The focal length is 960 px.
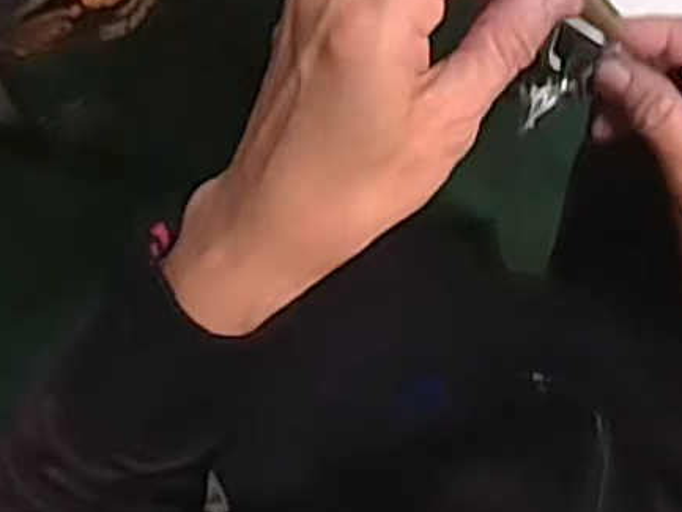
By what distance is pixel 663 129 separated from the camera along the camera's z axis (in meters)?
0.301

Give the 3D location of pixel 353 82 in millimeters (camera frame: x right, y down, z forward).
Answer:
(4, -44, 247)

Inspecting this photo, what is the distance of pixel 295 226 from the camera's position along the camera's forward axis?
27.3 cm

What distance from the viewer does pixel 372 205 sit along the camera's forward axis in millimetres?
271

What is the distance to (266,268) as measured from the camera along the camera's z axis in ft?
0.926

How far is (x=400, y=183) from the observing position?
0.270m

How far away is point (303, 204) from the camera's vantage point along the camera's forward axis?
268 millimetres

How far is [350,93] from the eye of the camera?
0.816 ft

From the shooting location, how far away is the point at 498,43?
264mm

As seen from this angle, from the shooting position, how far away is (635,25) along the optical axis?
11.71 inches

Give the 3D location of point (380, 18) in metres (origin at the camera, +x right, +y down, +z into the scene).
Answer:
(0.011, -0.060, 0.242)
